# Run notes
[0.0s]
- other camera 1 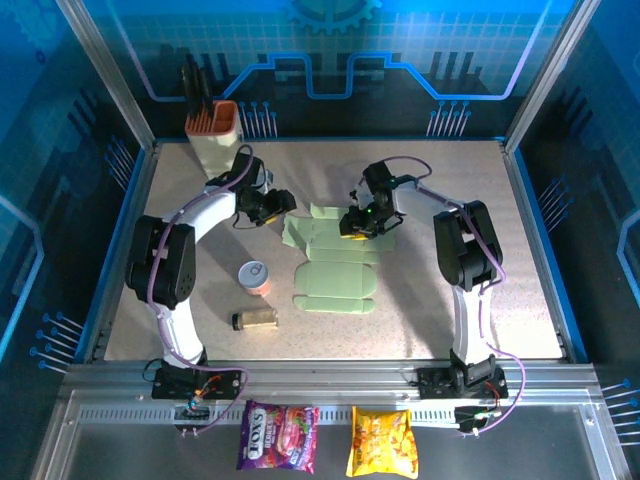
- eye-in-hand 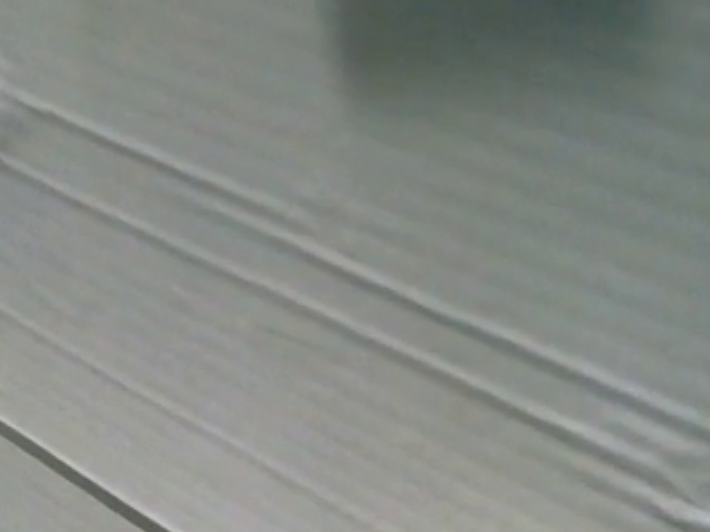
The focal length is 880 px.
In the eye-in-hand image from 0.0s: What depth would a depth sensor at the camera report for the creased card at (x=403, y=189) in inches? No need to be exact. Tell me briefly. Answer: 4 inches or so.
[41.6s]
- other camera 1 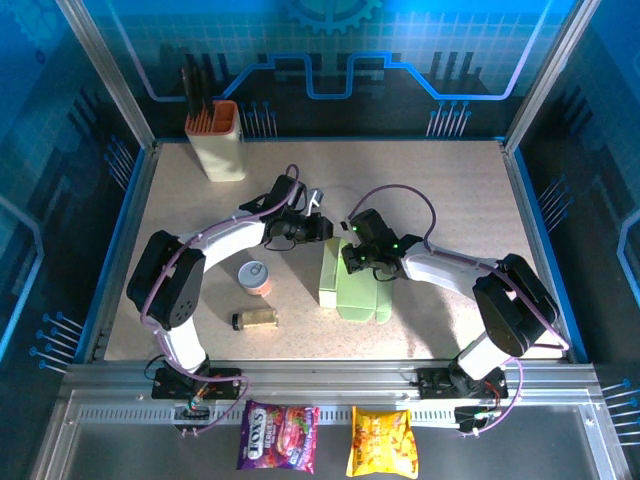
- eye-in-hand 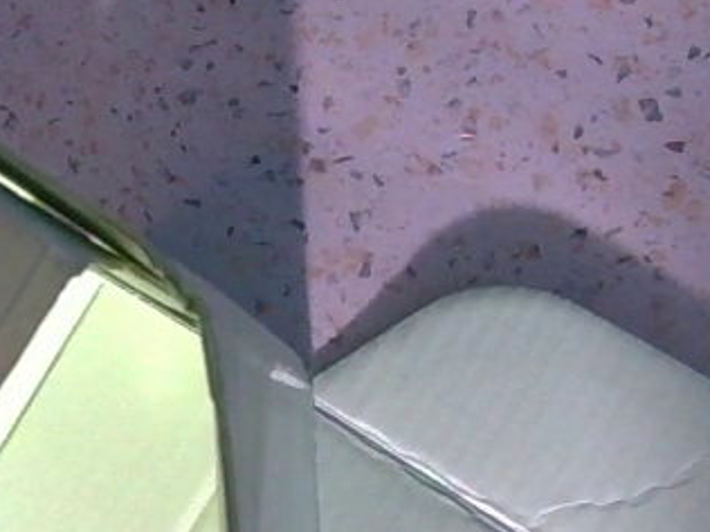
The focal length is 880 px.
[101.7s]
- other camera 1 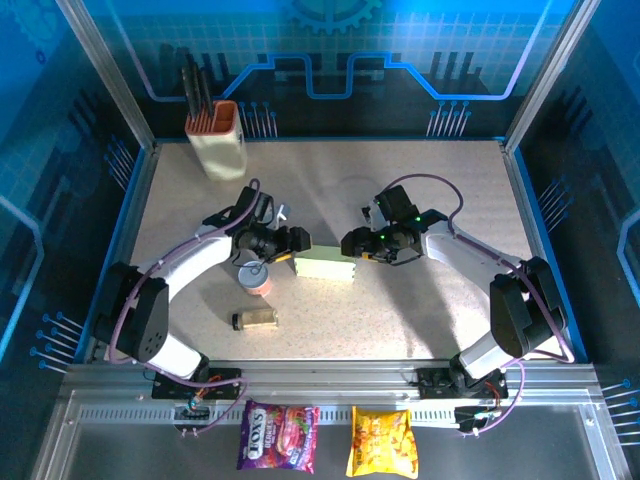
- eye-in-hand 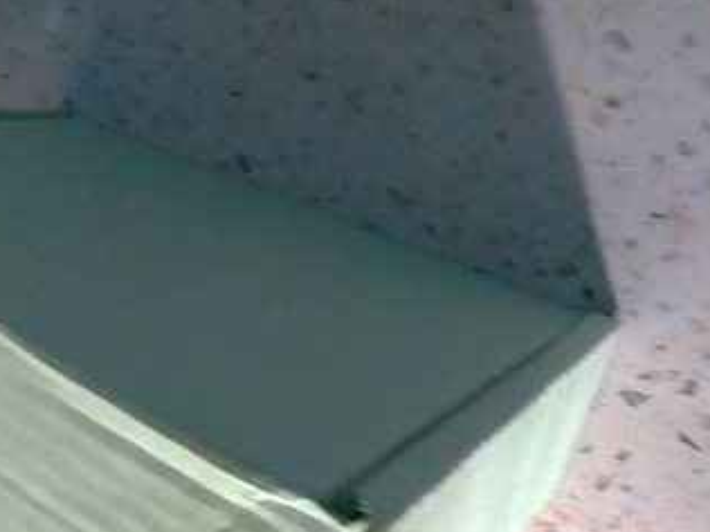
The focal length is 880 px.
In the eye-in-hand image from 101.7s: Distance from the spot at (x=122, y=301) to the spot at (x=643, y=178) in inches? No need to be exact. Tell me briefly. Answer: Around 4 inches.
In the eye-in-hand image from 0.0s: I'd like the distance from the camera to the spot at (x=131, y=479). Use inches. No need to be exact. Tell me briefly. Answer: Around 5 inches.
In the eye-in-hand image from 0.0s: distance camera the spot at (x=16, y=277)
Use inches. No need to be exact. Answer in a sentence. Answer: I'd say 5 inches.
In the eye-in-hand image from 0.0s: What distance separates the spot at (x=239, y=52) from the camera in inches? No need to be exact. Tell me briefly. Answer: 4 inches.
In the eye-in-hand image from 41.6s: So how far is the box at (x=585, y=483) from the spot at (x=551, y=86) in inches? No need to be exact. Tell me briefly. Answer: approx 3 inches
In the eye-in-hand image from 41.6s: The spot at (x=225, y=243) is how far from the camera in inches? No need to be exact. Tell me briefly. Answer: About 6 inches from the camera.
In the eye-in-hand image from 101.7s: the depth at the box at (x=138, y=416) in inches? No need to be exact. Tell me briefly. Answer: Roughly 4 inches from the viewpoint.
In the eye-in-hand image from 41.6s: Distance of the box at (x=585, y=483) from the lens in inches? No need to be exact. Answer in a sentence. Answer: That's 6 inches.
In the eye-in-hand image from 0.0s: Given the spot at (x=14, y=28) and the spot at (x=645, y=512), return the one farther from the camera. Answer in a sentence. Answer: It would be the spot at (x=14, y=28).
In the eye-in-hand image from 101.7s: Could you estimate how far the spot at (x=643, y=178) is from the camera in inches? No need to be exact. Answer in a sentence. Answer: It's roughly 7 inches from the lens.
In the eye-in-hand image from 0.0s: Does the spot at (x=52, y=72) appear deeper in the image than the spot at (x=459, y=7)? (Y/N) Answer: Y
